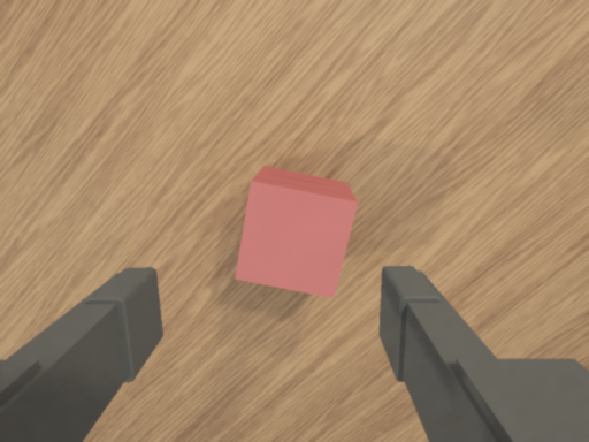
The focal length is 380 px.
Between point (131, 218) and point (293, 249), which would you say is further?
point (131, 218)

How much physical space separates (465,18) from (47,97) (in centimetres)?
27.3

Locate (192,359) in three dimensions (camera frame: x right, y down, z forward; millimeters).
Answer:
(-83, 113, 305)

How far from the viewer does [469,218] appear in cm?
26.5

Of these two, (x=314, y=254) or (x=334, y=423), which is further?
(x=334, y=423)

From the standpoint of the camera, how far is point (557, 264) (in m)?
0.272

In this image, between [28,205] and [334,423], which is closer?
[28,205]

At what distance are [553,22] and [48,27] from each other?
1.031ft

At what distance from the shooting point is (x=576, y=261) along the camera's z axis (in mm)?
271

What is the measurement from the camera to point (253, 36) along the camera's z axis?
237 mm

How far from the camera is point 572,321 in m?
0.285

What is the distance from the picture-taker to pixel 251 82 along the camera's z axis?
0.244 meters

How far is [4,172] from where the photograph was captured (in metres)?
0.267

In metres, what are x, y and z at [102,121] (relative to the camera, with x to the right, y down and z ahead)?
(-0.130, -0.067, 0.254)

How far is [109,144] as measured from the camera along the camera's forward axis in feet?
0.848

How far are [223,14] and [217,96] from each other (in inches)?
1.91

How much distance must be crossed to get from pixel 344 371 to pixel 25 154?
0.938 ft
